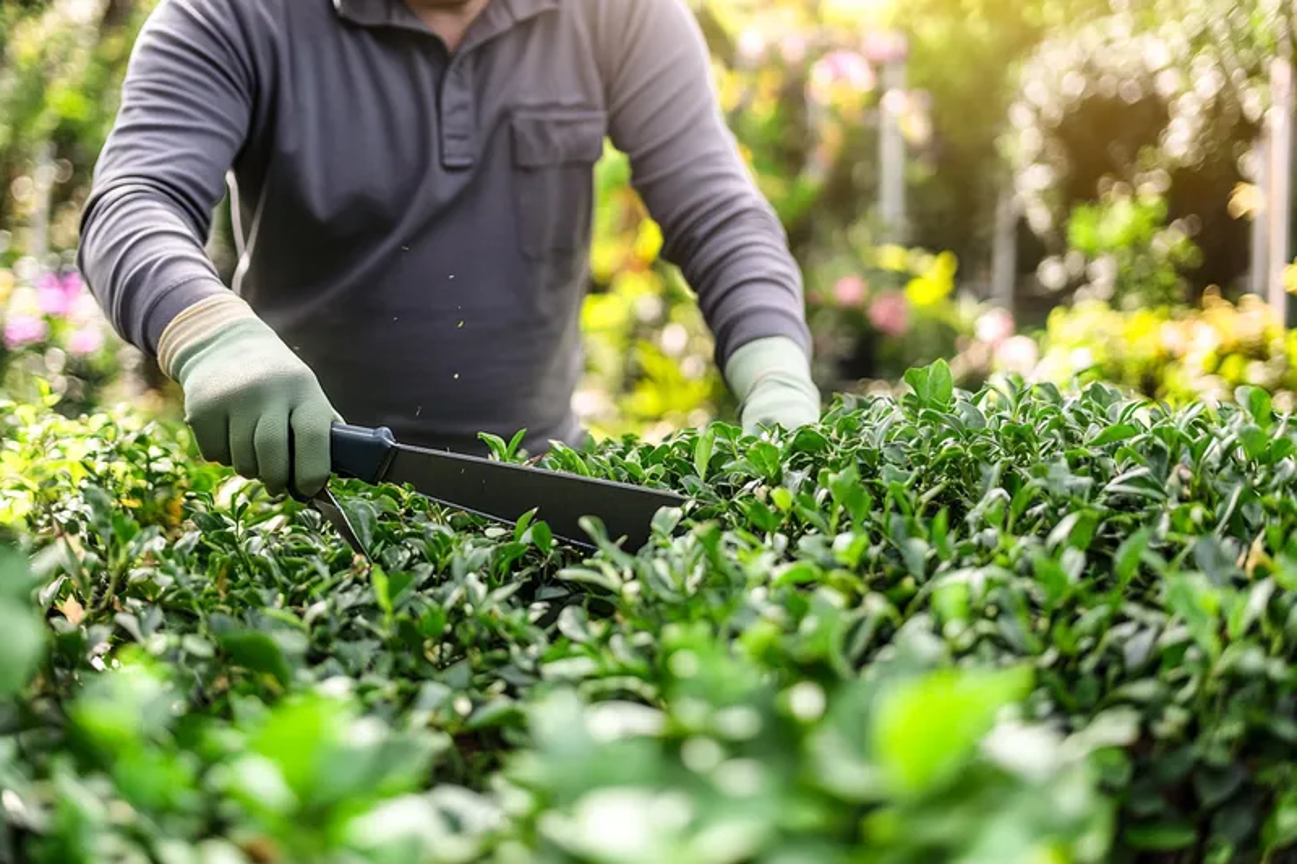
the gardening glove at (248, 396) distance from the spot at (1057, 662) (metres) ... 0.75
the spot at (414, 394) distance from the white pole at (1279, 185) (metres) ... 2.73
the spot at (419, 315) distance from the shirt chest pocket at (555, 177) (metres) ... 0.22
